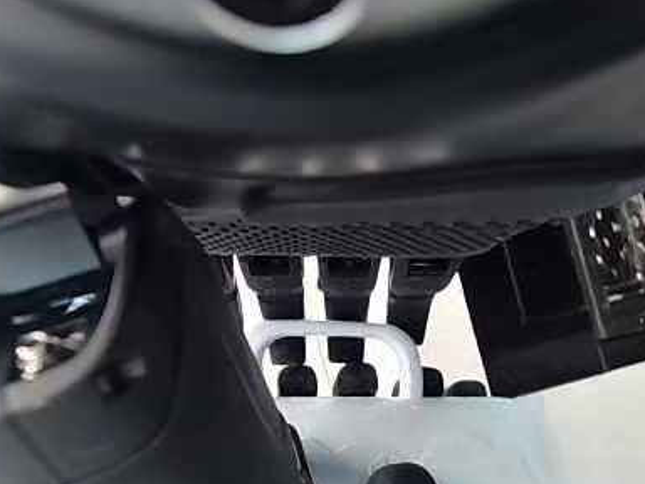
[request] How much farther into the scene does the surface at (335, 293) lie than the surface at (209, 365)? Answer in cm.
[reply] 8.1
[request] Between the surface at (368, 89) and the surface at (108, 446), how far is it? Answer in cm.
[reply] 4.6
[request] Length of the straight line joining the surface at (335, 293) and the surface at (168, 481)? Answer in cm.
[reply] 8.8
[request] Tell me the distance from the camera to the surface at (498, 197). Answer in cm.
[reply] 6.2
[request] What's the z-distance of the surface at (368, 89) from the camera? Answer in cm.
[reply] 5.1
